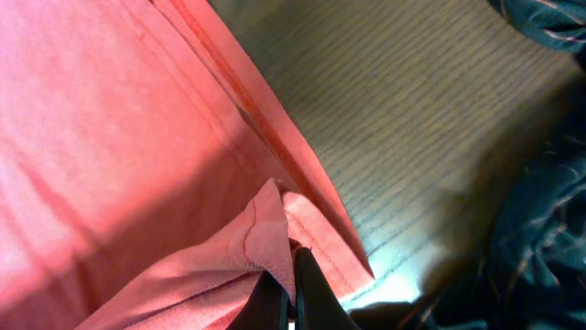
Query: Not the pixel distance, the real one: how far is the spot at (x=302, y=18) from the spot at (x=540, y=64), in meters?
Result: Roughly 0.129 m
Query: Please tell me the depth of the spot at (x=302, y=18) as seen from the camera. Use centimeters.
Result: Roughly 16.3 cm
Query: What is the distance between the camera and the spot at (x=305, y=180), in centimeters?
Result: Roughly 16.6 cm
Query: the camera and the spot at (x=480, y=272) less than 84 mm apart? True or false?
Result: False
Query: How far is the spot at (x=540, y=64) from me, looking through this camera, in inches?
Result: Roughly 6.1 in
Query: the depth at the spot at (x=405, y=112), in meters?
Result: Roughly 0.164 m
